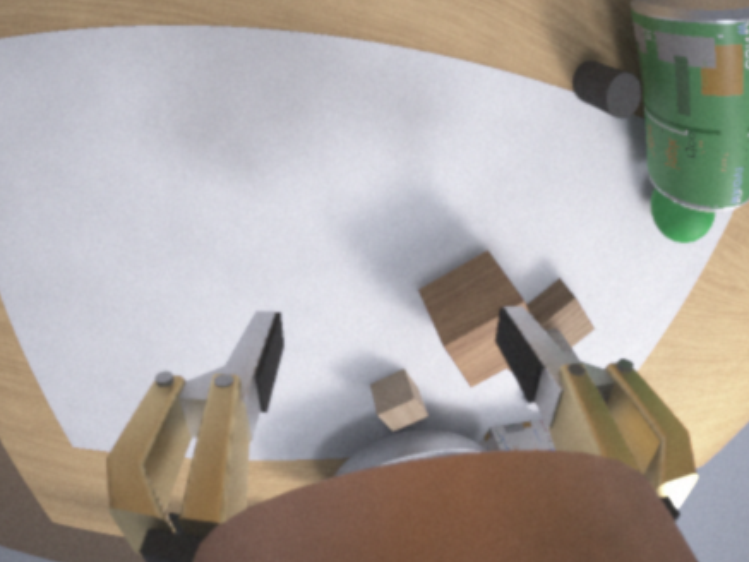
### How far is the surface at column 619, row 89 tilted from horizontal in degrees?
Approx. 1 deg.

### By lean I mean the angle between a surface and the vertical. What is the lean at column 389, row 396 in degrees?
Approx. 1 deg.

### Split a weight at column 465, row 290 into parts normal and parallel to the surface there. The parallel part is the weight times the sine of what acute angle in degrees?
Approx. 90 deg.

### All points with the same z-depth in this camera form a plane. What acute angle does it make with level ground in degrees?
Approx. 39 deg.

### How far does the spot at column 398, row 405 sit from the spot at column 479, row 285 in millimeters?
Approx. 101 mm.

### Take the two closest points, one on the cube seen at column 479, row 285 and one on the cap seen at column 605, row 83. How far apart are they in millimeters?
Approx. 102 mm.

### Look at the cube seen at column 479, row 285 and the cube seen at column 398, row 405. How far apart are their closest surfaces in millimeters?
Approx. 39 mm.

